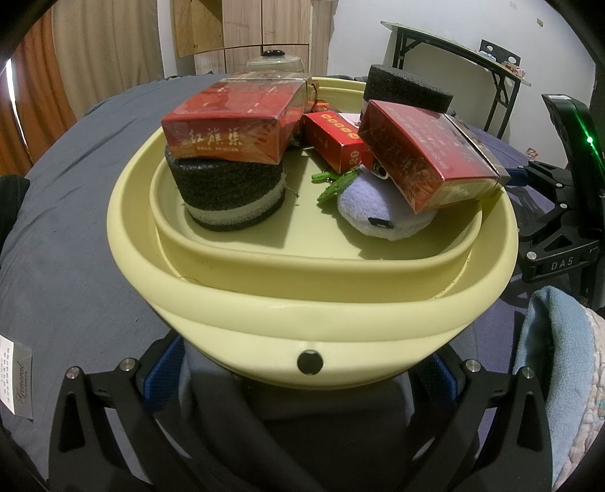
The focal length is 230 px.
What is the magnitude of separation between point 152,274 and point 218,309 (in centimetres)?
3.4

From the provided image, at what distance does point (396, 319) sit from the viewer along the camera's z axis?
0.06 m

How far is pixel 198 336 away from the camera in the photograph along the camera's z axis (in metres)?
0.07

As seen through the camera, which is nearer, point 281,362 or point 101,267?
point 281,362

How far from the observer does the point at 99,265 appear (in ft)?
0.39

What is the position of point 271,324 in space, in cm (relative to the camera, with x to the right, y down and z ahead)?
(-0.8, 2.2, 6.6)

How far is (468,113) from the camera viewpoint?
4.175ft

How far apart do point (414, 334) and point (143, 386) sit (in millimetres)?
100

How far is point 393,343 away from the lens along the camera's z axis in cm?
6.5

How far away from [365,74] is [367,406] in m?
2.07

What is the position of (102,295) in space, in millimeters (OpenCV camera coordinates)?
(-125, 28, 106)

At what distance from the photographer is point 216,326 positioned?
0.222 ft

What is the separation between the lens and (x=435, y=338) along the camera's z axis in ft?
0.21

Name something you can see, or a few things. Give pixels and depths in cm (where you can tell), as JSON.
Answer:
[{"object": "small red box", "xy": [335, 140]}, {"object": "red carton", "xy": [235, 125]}, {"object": "green trinket", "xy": [335, 186]}, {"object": "grey sheet", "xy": [68, 212]}, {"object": "black foam puck", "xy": [231, 197]}, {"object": "pale yellow basin", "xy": [242, 329], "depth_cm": 6.7}]

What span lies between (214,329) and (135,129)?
0.31m

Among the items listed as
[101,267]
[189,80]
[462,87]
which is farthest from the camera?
[462,87]

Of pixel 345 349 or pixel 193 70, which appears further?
pixel 193 70

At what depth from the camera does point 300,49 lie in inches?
44.27
